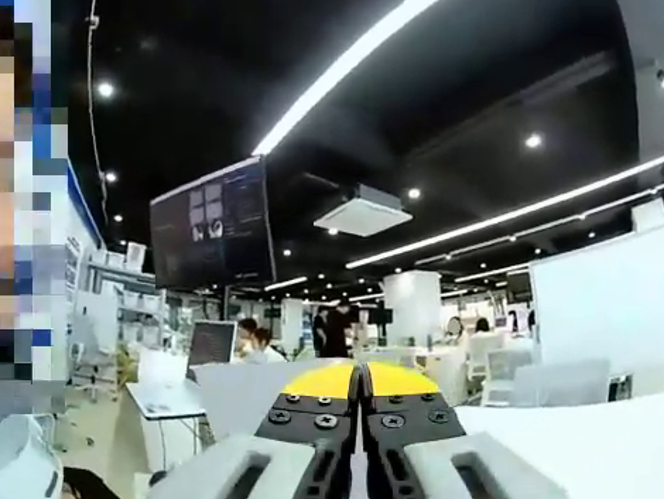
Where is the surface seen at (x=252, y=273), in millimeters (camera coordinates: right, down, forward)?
(-225, 69, 816)

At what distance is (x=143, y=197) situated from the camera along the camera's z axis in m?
3.908

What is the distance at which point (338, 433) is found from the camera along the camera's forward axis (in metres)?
0.071

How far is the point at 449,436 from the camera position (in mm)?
65

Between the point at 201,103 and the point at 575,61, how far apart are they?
338.0cm

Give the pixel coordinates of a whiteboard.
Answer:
[620,311]

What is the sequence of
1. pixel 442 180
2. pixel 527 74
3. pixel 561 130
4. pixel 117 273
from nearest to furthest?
pixel 527 74, pixel 561 130, pixel 442 180, pixel 117 273

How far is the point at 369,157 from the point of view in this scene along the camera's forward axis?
3078 mm

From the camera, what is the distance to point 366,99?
2309 millimetres

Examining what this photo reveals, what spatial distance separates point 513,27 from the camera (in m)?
1.389

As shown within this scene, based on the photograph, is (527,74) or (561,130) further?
(561,130)

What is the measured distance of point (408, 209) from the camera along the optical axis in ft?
13.586

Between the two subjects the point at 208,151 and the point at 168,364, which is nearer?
the point at 168,364

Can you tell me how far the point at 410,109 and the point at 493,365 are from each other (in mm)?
2332

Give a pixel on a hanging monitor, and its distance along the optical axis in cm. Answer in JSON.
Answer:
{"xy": [209, 224], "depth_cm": 88.6}

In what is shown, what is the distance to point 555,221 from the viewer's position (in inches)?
168.62

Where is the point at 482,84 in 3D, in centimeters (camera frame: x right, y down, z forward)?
(124.1, -138.1, 197.0)

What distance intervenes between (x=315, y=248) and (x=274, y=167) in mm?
2362

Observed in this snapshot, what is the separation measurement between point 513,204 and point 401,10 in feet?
11.934
